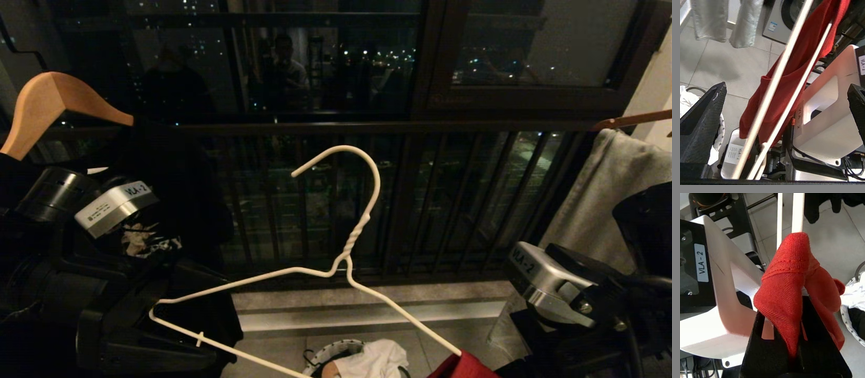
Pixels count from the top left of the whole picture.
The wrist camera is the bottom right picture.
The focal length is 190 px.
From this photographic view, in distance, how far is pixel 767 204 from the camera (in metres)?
1.505

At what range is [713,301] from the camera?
6.85 inches

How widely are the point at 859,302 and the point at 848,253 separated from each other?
0.532 metres

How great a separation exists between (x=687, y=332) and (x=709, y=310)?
0.032 m

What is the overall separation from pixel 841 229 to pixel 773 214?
0.521 meters

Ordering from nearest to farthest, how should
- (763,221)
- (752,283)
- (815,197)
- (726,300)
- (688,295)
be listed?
(688,295) < (726,300) < (752,283) < (815,197) < (763,221)

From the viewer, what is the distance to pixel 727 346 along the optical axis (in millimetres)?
220

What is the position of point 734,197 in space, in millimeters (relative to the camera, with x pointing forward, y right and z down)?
(512, -101, -237)

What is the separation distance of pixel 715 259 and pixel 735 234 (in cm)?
29.5

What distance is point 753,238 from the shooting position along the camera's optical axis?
1.505ft

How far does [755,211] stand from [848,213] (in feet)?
2.242

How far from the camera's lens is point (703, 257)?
0.611ft

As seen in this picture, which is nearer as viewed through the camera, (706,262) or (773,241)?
(706,262)

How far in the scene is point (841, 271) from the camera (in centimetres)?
119.1

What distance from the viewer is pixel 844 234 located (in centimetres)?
124.9

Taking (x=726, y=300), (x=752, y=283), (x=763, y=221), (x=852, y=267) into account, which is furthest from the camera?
(x=763, y=221)

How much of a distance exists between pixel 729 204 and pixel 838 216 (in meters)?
0.999

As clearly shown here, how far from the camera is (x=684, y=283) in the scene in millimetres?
174

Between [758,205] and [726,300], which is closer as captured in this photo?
[726,300]

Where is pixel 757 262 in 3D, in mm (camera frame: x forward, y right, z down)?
(445, -36, -52)

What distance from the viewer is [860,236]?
1.213 meters

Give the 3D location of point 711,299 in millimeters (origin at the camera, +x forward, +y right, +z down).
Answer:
(173, -56, 13)

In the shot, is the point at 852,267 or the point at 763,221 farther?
the point at 763,221
